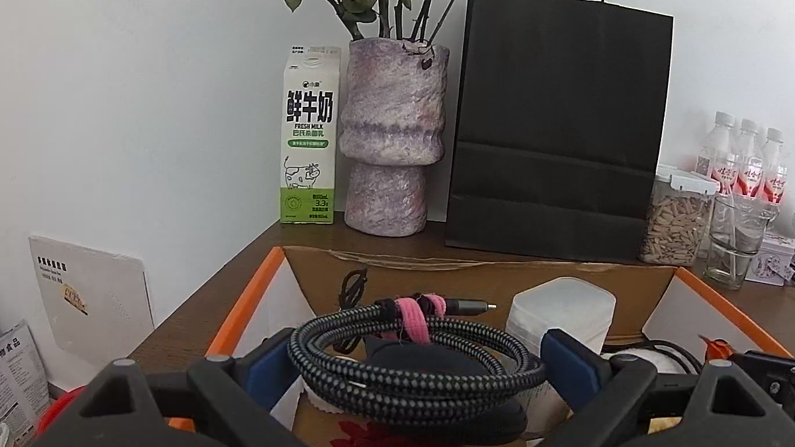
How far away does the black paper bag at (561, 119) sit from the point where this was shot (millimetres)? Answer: About 492 mm.
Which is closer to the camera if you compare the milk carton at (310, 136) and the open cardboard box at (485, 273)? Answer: The open cardboard box is in front.
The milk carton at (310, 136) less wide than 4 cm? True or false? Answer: false
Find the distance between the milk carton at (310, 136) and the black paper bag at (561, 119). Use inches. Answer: Approximately 12.4 in.
